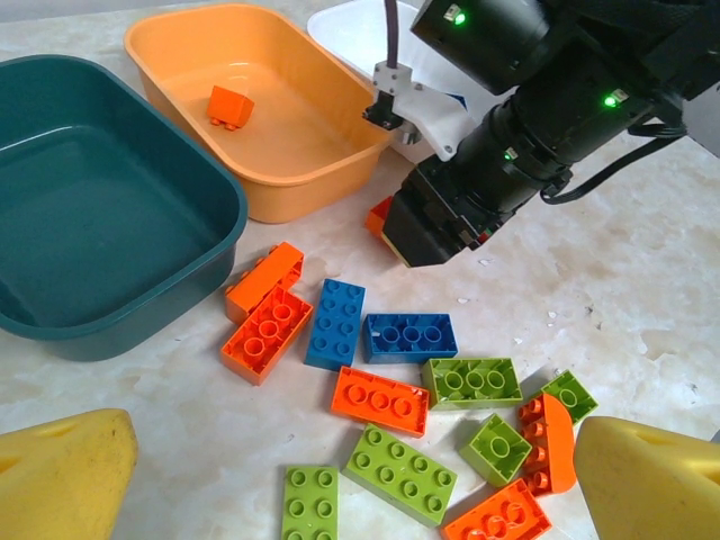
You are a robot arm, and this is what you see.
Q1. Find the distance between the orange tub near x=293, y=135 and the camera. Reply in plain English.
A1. The orange tub near x=293, y=135 is at a depth of 17.5 inches.

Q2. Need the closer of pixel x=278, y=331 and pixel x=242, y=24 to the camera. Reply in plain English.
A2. For pixel x=278, y=331 versus pixel x=242, y=24, closer to the camera is pixel x=278, y=331.

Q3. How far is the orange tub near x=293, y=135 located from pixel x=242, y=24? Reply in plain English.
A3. The direct distance between the orange tub near x=293, y=135 and pixel x=242, y=24 works out to 5.2 inches.

